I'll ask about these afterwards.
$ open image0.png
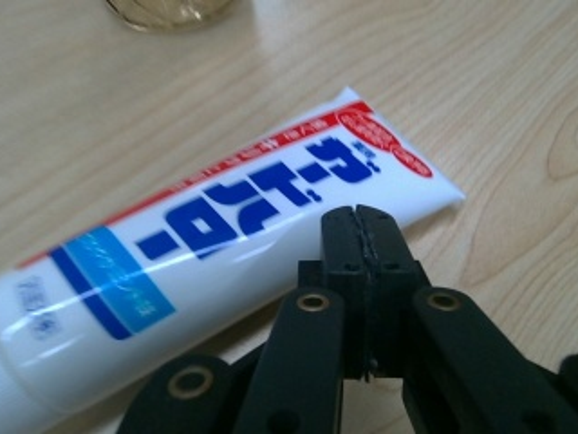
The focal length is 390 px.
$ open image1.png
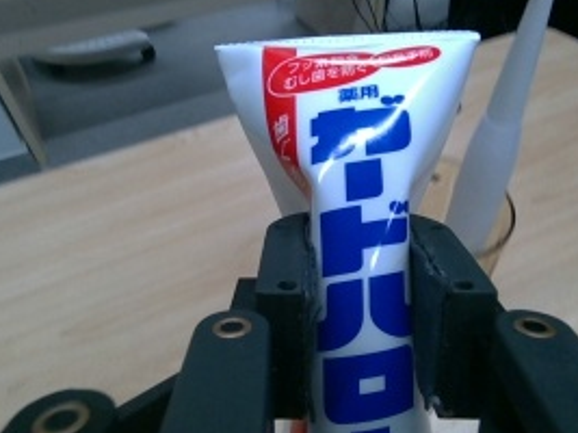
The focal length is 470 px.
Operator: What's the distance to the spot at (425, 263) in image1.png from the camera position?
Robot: Around 8.3 cm
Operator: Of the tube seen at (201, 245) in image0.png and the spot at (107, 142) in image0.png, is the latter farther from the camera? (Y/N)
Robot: Y
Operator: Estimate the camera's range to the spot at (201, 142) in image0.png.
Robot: Around 15.4 cm
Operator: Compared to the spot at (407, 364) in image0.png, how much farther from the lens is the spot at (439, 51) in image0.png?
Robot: Around 9.4 cm
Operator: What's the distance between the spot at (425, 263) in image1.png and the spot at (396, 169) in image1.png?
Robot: Around 1.9 cm
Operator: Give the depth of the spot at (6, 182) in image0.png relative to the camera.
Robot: Around 15.1 cm
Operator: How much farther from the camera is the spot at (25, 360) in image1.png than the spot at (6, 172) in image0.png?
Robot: 14.3 cm
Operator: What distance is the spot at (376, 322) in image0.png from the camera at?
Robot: Around 7.6 cm
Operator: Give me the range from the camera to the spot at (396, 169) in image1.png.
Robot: Around 9.1 cm
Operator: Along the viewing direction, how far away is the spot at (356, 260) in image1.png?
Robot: Around 8.9 cm
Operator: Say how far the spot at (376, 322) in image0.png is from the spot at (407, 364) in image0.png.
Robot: Around 1.0 cm
